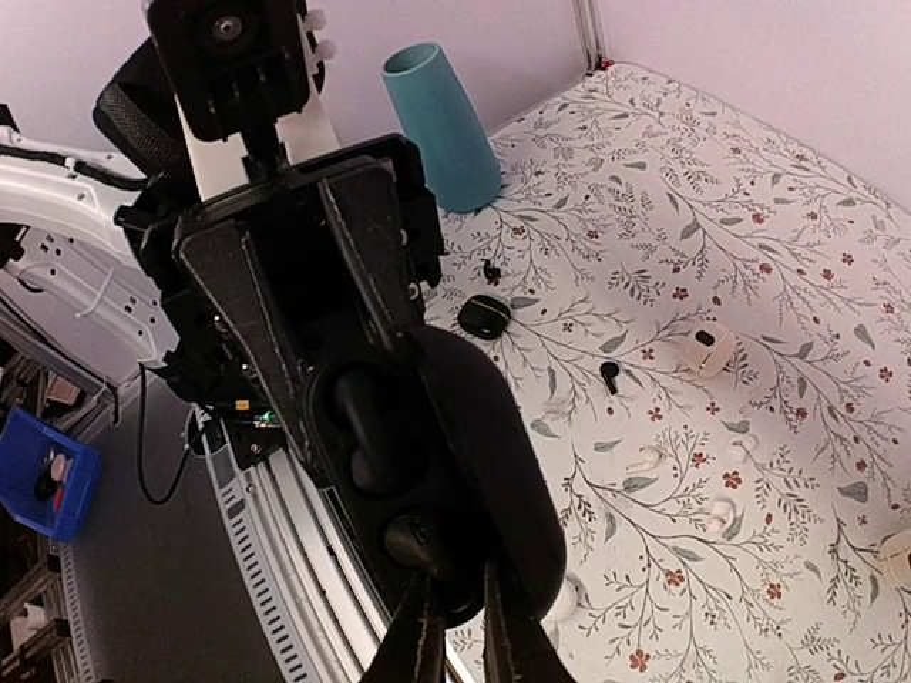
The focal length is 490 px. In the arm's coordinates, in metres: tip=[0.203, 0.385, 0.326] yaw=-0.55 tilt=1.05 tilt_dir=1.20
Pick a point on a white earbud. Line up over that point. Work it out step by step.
White earbud: pixel (652, 456)
Going straight down, the gripper lands at: (463, 587)
Offset right in the image ≈ 0.074 m
Offset up in the image ≈ 0.118 m
Image right, in the arm's axes = (cos(yaw), sin(yaw)) = (cos(-0.55), sin(-0.55)) = (0.853, -0.523)
Image up, in the arm's axes = (-sin(yaw), cos(yaw)) = (0.523, 0.853)
Move = offset right · image right + offset up · image up = 0.074 · (0.853, -0.523) + 0.118 · (0.523, 0.853) = (0.125, 0.062) m
Target = tip + move = (0.203, 0.385) + (0.125, 0.062) = (0.328, 0.447) m
Distance to move = √(0.125² + 0.062²) = 0.140 m
Lined up already (within 0.02 m)? 0.140 ≥ 0.02, so no
